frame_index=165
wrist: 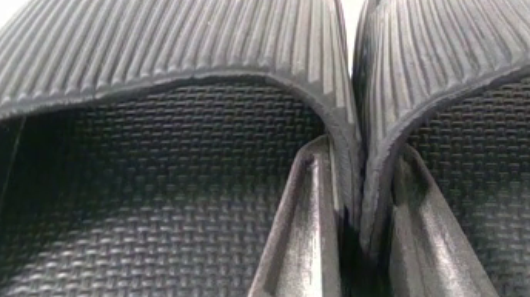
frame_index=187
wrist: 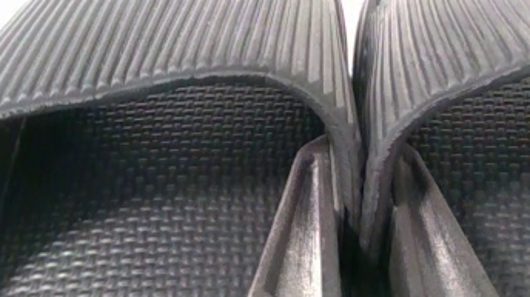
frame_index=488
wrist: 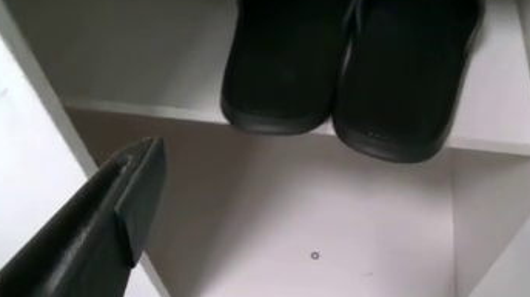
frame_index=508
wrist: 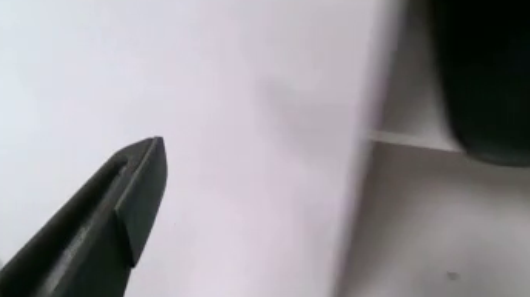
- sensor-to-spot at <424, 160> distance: 53 centimetres
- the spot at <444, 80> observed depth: 32 centimetres
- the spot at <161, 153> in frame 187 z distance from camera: 12 centimetres
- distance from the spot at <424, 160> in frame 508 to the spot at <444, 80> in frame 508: 22 centimetres
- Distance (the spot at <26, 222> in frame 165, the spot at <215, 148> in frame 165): 5 centimetres
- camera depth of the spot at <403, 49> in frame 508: 36 centimetres
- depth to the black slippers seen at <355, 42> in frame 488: 34 centimetres
